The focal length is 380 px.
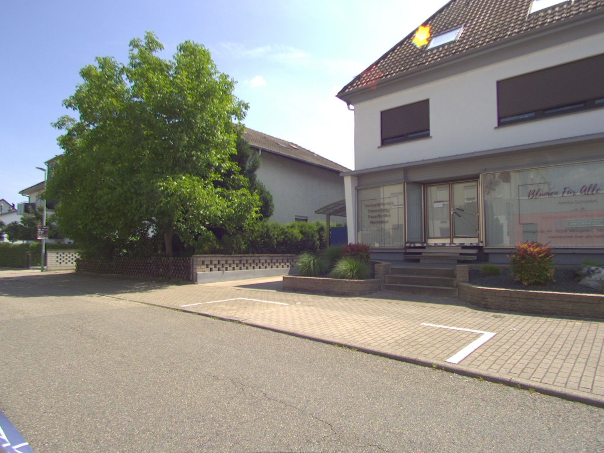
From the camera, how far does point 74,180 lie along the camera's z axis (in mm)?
15489

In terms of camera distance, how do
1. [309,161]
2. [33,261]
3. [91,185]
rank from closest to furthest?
1. [91,185]
2. [309,161]
3. [33,261]

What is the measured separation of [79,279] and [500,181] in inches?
713

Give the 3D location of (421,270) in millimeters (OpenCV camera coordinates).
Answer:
(3140, 1138, 10043)

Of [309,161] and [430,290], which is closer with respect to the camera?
[430,290]

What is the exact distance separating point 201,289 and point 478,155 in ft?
31.1

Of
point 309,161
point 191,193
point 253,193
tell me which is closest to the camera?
point 191,193

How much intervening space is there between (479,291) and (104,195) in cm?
1228

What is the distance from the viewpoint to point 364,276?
10.1 m

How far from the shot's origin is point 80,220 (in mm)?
15595

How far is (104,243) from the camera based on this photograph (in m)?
18.1

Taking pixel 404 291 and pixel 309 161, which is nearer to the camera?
pixel 404 291

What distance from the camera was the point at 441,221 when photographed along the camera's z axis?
43.9 feet

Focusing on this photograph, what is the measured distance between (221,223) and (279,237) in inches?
116

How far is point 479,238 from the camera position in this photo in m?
12.4

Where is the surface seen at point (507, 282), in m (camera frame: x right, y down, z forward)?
(4.26, 1.13, 7.97)

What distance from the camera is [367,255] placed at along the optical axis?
11.2 meters

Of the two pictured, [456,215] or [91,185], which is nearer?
[456,215]

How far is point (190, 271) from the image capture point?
13419 millimetres

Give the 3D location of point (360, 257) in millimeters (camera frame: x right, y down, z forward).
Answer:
(1675, 870, 10978)

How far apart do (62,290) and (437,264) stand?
39.2 feet

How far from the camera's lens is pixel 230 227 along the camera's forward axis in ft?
51.0

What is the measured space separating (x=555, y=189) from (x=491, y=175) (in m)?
1.71
